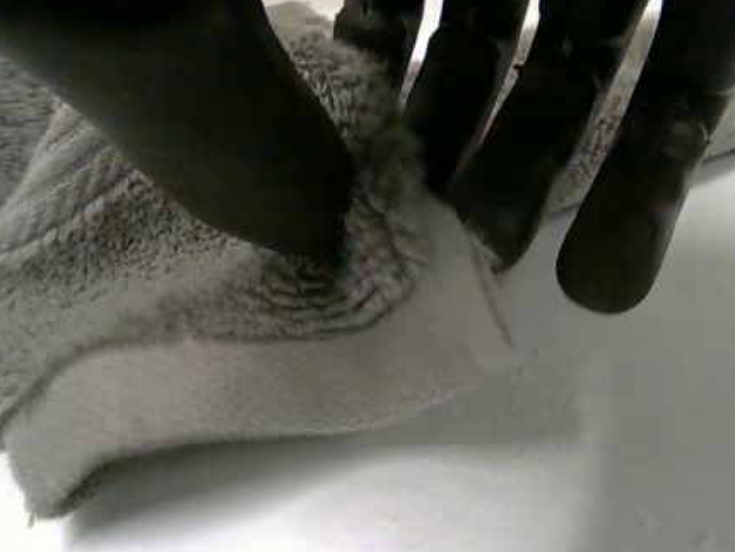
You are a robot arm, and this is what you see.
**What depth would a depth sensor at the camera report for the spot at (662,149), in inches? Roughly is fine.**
Around 4 in.

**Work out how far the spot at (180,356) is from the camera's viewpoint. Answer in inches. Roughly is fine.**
Around 5 in.

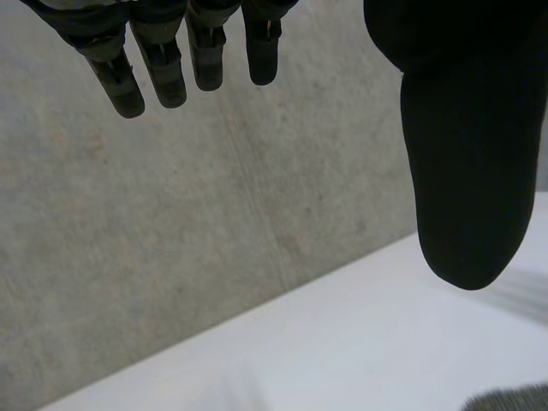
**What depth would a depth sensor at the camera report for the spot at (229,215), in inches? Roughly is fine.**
Around 27 in.

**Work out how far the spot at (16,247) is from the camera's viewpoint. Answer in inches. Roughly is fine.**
Around 22 in.

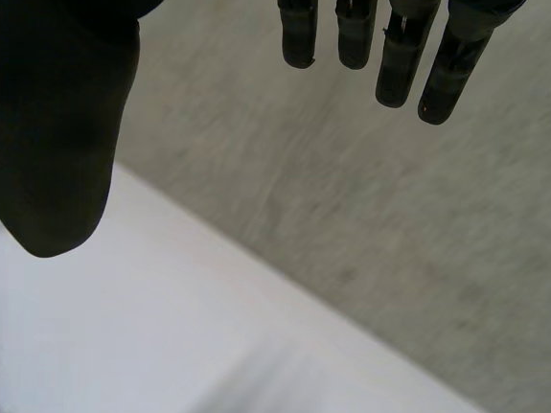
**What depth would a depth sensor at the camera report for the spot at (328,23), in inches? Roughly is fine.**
Around 26 in.

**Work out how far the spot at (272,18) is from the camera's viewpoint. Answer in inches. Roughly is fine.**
Around 27 in.

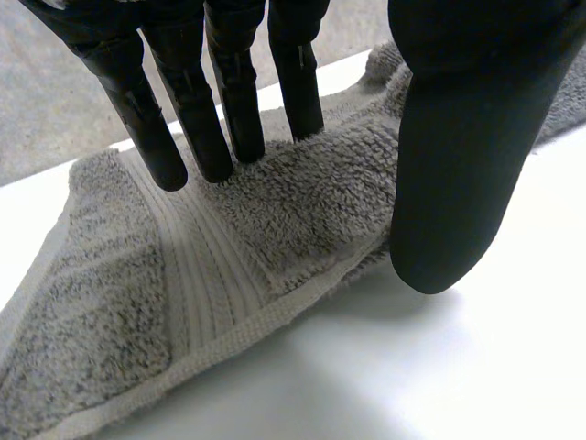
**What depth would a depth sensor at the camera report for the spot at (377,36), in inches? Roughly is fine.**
Around 34 in.

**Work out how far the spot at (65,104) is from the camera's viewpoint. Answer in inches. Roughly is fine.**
Around 20 in.

